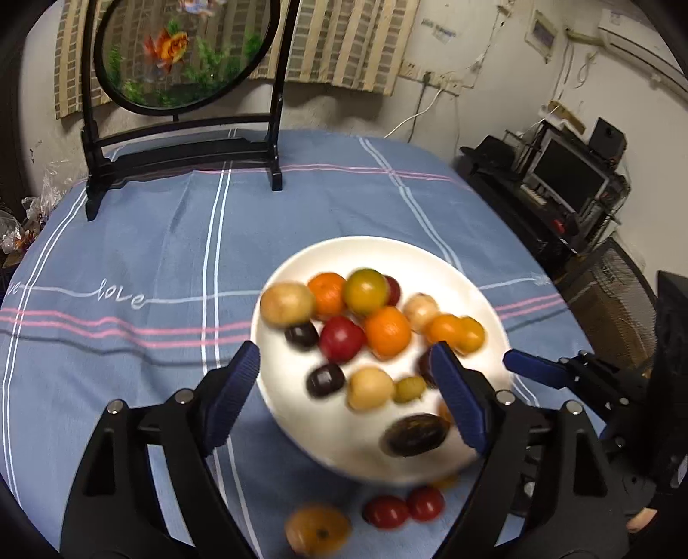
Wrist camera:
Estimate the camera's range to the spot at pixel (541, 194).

116.7 centimeters

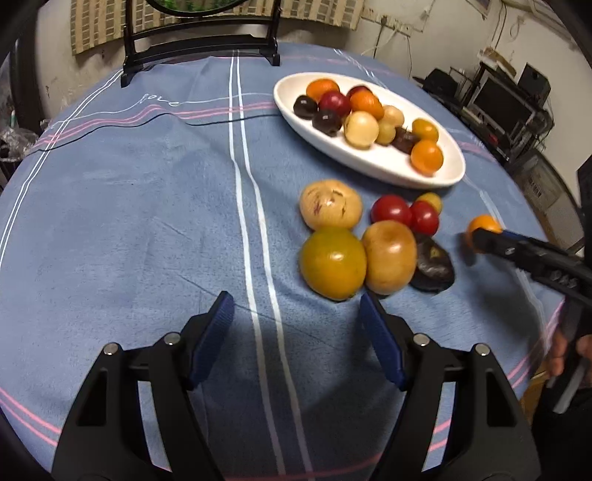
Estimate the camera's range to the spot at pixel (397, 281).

11.9 centimeters

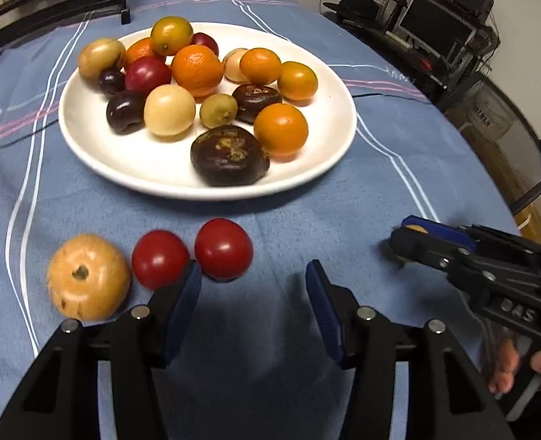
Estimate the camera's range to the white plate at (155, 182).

11.4 centimeters

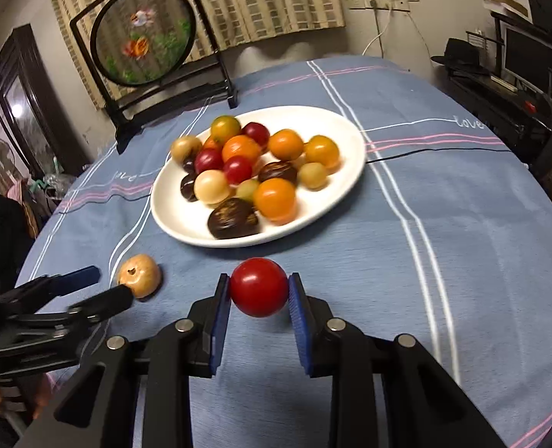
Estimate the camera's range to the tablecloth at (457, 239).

15.6 centimeters

